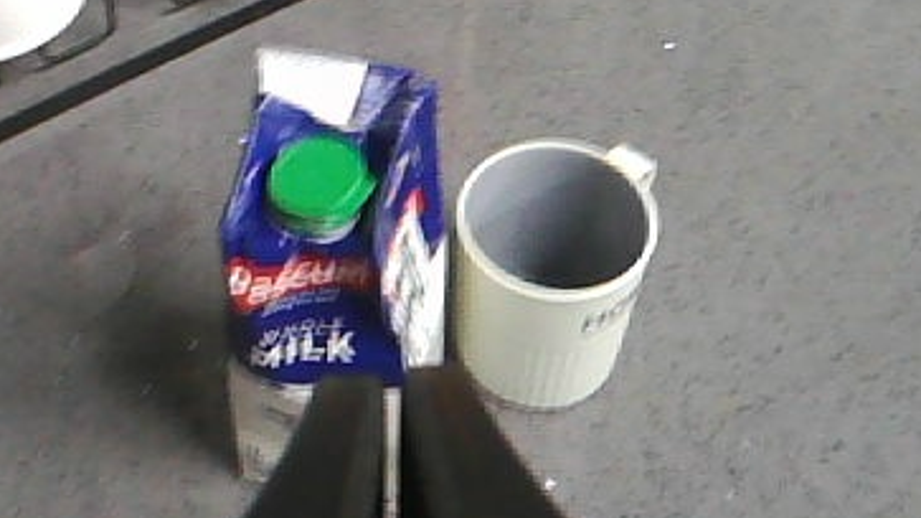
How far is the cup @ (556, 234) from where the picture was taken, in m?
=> 0.562 meters
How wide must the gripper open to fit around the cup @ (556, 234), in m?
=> 0.077 meters
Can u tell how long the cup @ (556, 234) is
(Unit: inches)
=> 4.7 inches
